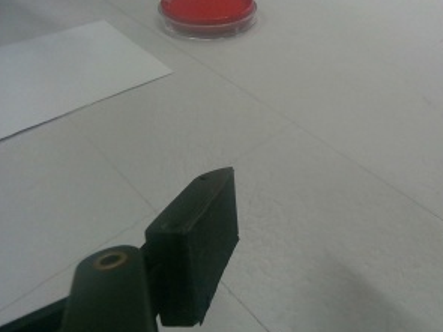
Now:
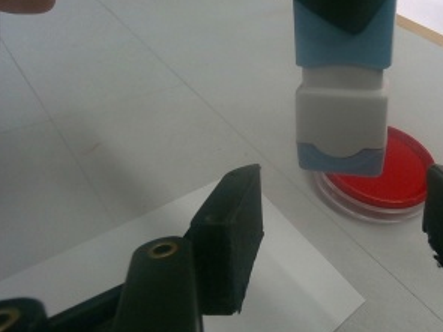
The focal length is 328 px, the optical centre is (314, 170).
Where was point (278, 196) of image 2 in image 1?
[130, 31]
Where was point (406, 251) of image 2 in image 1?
[218, 52]
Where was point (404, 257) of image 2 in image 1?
[215, 55]
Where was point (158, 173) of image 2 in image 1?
[38, 23]
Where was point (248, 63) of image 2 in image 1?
out of view
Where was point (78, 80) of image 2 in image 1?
out of view
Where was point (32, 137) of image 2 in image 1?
out of view
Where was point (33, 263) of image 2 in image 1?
out of view
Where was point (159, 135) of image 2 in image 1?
[43, 5]
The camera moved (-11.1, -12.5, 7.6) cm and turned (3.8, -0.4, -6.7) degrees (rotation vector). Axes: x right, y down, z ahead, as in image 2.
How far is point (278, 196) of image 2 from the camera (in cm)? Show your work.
Same point in image 1: (130, 31)
Lens distortion: small
Without the rotation = (130, 31) rotated by (-3.8, 0.4, 6.7) degrees = (154, 37)
Parallax in y = 37 - 196 = -159 px
Pixels from centre = 37 - 170 = -133 px
Depth = (focal length * move down - pixels from centre * move ahead) / parallax = (328 * (-12.5) - (-133) * 7.6) / (-159) = (-4100 - (-1010.8)) / (-159) = -3089.2 / (-159) = 19.4 cm
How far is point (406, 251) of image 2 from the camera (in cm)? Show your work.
Same point in image 1: (218, 52)
Lens distortion: small
Without the rotation = (218, 52) rotated by (-3.8, 0.4, 6.7) degrees = (235, 66)
Parallax in y = 66 - 251 = -185 px
Pixels from centre = 66 - 170 = -104 px
Depth = (focal length * move down - pixels from centre * move ahead) / parallax = (328 * (-12.5) - (-104) * 7.6) / (-185) = (-4100 - (-790.4)) / (-185) = -3309.6 / (-185) = 17.9 cm
